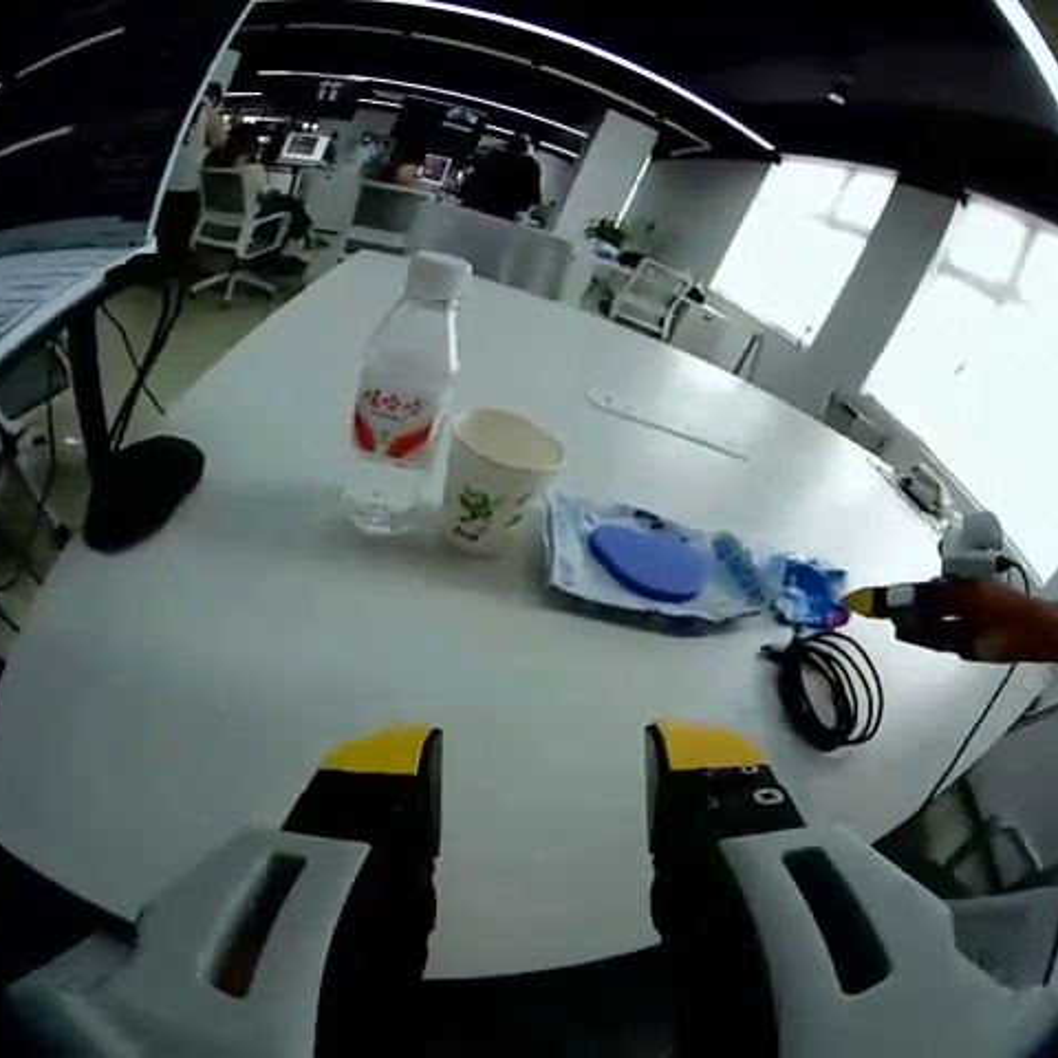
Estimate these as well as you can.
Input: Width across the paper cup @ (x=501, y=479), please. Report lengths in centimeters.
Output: 6.2 cm
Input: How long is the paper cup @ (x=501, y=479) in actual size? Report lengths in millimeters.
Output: 96 mm
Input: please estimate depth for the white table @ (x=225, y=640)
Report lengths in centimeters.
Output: 19.4 cm
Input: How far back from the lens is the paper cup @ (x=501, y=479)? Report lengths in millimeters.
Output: 268 mm
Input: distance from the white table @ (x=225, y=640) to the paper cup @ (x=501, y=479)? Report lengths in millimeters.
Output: 179 mm
